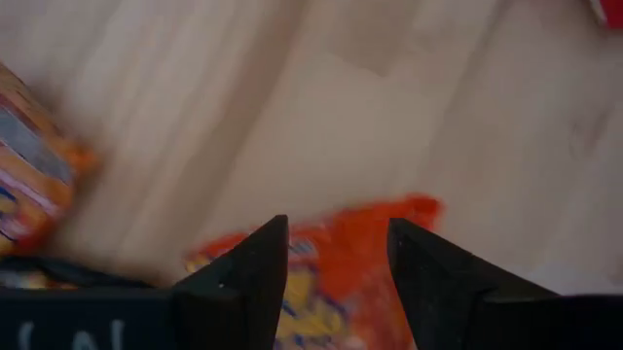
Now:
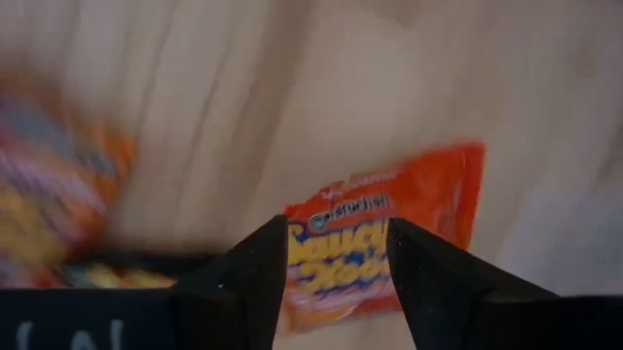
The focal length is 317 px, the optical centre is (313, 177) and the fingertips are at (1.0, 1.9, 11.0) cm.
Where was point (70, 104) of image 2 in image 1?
[64, 117]
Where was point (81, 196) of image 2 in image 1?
[35, 200]
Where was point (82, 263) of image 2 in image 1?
[19, 270]
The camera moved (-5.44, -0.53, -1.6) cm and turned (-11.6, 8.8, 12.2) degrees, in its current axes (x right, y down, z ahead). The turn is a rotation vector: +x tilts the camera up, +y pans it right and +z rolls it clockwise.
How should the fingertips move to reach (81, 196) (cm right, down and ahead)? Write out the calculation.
Match in image 1: (35, 200)
Lens distortion: small
Corrected for the turn = (35, 200) rotated by (11.6, -8.8, -12.2) degrees = (-53, 208)
Parallax in x = -53 - 81 = -134 px
Pixels from centre = -53 - 313 = -366 px
Depth = (focal length * move right - pixels from centre * move ahead) / parallax = (317 * (-5.44) - (-366) * (-1.6)) / (-134) = (-1724.48 - 585.6) / (-134) = -2310.08 / (-134) = 17.2 cm
Right of the camera ≈ -12.8 cm
Down from the camera ≈ 1.0 cm
Offset = (right, down, depth) - fingertips = (-12.8, 1.0, 17.2) - (1.0, 1.9, 11.0) = (-13.8, -0.9, 6.2) cm
Between the fingers? no
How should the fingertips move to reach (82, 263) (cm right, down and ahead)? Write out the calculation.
Match in image 1: (19, 270)
Lens distortion: small
Corrected for the turn = (19, 270) rotated by (11.6, -8.8, -12.2) degrees = (-39, 284)
Parallax in x = -39 - 82 = -121 px
Pixels from centre = -39 - 313 = -352 px
Depth = (focal length * move right - pixels from centre * move ahead) / parallax = (317 * (-5.44) - (-352) * (-1.6)) / (-121) = (-1724.48 - 563.2) / (-121) = -2287.68 / (-121) = 18.9 cm
Right of the camera ≈ -14.0 cm
Down from the camera ≈ 5.2 cm
Offset = (right, down, depth) - fingertips = (-14.0, 5.2, 18.9) - (1.0, 1.9, 11.0) = (-15.0, 3.3, 7.9) cm
Between the fingers? no
